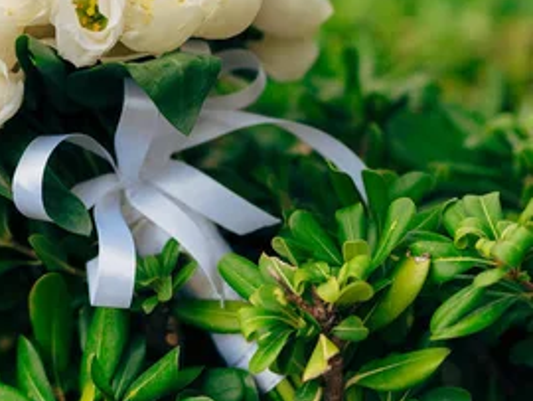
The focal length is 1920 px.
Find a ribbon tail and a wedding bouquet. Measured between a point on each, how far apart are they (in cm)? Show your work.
Ribbon tail: pixel (212, 198), depth: about 97.1 cm
Wedding bouquet: pixel (62, 0), depth: about 92.7 cm
Difference across the image: about 12.4 cm
Depth difference = 97.1 - 92.7 = 4.4 cm
Straight-line distance = sqrt(difference across the image^2 + depth difference^2) = sqrt(12.4^2 + 4.4^2) = 13.2 cm
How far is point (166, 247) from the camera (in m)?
0.955
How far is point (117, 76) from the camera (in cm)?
95.7
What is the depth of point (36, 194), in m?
0.933
